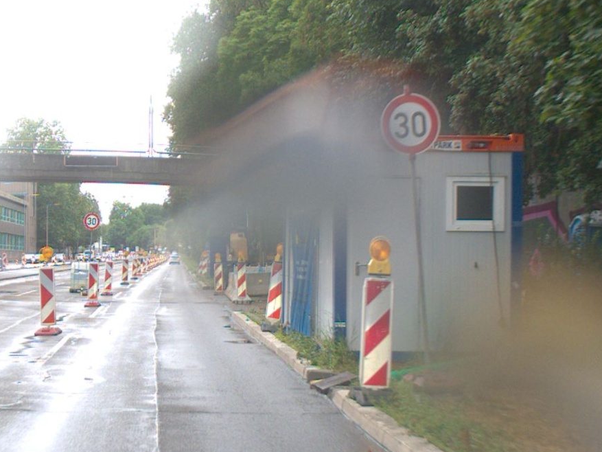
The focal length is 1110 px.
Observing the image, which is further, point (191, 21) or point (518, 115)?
point (191, 21)

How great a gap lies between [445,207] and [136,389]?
4.68 m

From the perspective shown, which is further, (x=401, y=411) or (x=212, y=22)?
(x=212, y=22)

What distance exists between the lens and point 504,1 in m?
12.3

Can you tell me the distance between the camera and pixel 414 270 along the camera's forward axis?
1451 cm

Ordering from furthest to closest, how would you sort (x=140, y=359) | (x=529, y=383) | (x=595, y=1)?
(x=140, y=359) > (x=529, y=383) > (x=595, y=1)

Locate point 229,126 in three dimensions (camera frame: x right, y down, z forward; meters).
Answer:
(-4.34, -5.74, 67.14)

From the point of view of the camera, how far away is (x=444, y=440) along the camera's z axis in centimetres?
851

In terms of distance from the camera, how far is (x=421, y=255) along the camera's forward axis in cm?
1446

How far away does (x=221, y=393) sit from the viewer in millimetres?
12238

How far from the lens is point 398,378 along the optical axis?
1314 centimetres

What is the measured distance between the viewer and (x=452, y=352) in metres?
14.5

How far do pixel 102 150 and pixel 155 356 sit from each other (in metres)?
39.2

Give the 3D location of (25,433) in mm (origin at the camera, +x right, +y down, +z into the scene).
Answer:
(-2339, 1684, 9208)

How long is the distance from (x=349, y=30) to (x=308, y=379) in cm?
1603

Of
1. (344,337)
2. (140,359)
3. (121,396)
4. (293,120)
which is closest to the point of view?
(121,396)

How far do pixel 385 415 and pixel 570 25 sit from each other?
3593mm

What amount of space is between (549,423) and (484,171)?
5810 mm

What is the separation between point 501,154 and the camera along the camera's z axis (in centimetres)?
1472

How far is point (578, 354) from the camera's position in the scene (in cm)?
1614

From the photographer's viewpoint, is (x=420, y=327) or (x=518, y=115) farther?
(x=518, y=115)

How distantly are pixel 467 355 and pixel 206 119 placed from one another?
51590 mm

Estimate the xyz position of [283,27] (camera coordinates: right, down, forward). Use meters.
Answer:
(-0.95, -10.29, 60.74)
